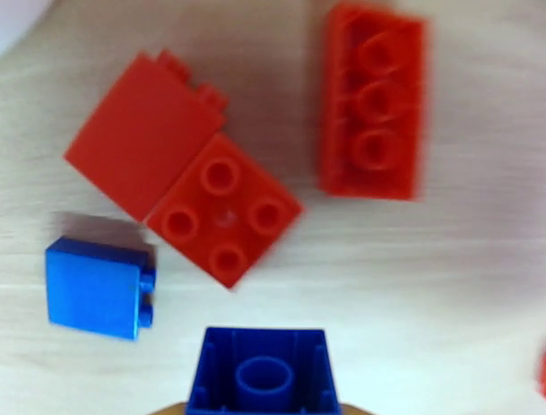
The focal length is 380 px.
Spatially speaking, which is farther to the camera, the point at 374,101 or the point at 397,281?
the point at 397,281

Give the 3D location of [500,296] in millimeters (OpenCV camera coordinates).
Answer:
(120, 44, 166)

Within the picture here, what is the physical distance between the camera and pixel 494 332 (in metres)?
0.17

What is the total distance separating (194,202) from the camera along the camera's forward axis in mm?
98

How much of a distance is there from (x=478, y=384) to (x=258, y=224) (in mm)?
180

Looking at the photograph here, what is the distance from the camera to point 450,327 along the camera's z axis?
6.48 inches

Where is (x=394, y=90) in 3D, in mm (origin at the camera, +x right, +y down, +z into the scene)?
(39, -38, 114)

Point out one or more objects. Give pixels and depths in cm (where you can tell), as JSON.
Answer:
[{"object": "long red brick", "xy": [372, 99], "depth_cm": 11.6}, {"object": "blue brick", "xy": [264, 385]}]

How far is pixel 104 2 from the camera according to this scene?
114 mm

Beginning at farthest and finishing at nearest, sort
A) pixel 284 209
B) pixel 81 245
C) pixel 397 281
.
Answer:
pixel 397 281 > pixel 81 245 > pixel 284 209

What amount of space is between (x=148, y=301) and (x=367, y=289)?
0.09 metres

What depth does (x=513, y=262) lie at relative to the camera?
16.2cm

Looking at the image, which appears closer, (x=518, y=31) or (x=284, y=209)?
(x=284, y=209)

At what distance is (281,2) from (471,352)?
0.627ft

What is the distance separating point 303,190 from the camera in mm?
140

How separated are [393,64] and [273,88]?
43 mm

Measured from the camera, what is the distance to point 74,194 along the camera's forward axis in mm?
129

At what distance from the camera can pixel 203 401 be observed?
0.07m
